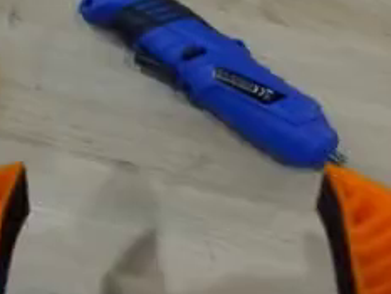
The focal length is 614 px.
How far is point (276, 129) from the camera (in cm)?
41.2
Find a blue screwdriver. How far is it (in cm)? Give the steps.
Position in the image: (209, 73)
Opposite edges: (193, 104), (237, 41)
Size in the image = √((237 - 193)² + (104 - 41)²) = 77 px
Physical size ≈ 5.4 cm
Depth = focal length × physical size / size in the image = 614 × 5.4 / 77 = 43.1 cm
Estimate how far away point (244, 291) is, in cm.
42.9
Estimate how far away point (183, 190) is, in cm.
44.3
